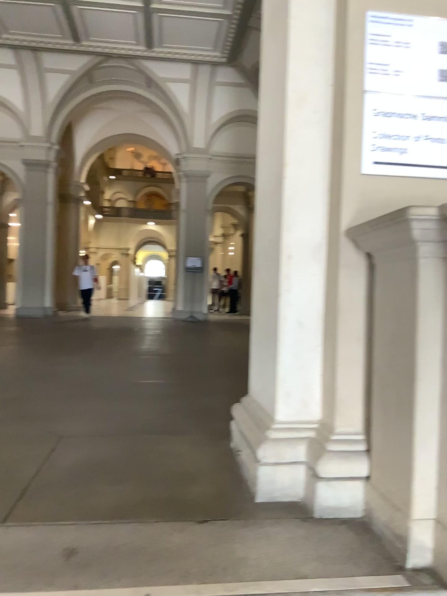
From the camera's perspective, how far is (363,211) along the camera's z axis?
186cm

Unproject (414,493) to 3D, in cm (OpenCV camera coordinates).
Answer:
(56, 59, 146)

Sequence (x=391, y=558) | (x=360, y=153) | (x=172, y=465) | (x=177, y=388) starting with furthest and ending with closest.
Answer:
(x=177, y=388)
(x=172, y=465)
(x=360, y=153)
(x=391, y=558)

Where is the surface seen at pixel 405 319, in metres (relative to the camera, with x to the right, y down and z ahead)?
(0.58, 0.09, 1.58)

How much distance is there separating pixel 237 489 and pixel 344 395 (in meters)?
0.57

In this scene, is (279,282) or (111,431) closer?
(279,282)

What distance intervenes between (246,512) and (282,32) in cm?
182

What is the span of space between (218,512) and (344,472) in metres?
0.46

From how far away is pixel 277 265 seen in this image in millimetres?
1956

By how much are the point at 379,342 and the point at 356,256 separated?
40 centimetres

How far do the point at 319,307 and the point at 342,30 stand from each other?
3.61 ft

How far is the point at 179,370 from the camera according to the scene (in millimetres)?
4758

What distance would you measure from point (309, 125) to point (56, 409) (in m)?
2.27

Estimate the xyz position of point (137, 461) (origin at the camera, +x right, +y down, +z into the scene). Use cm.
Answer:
(-38, 76, 222)

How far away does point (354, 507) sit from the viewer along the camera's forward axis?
5.59ft

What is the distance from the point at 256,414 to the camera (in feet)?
7.13

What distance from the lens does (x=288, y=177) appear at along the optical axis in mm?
1951

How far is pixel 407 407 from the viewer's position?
1.53 meters

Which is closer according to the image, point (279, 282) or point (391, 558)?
point (391, 558)

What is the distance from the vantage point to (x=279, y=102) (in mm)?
1959

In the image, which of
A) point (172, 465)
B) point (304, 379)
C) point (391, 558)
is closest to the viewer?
point (391, 558)

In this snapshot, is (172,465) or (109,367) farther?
(109,367)

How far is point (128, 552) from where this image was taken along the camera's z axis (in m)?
1.46
